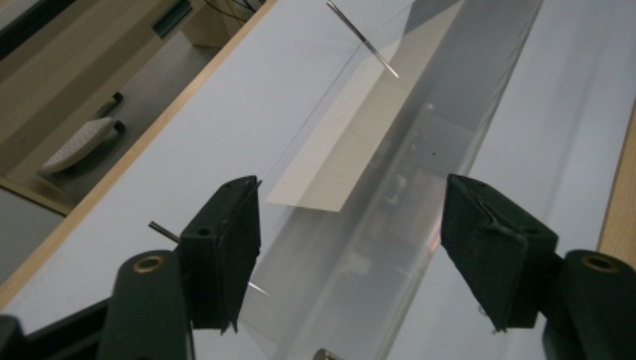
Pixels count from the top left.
Prompt: Range to the point at x=602, y=164?
Response: Approx. 23.4 cm

Prompt: How much greater is the camera distance to the point at x=98, y=170 than to the point at x=57, y=128?
Response: Approx. 41.5 cm

Prompt: Find the depth of the point at x=222, y=147.
Response: Approx. 39.7 cm

Prompt: What's the depth of the point at x=369, y=324 in this frame?
Response: Approx. 23.0 cm

Prompt: Please report how much more distance separates the camera from the point at x=221, y=122 than from the point at x=399, y=291.
Response: Approx. 19.1 cm

Prompt: Find the distance between the point at x=369, y=324 and the point at x=222, y=147.
Response: Approx. 26.7 cm

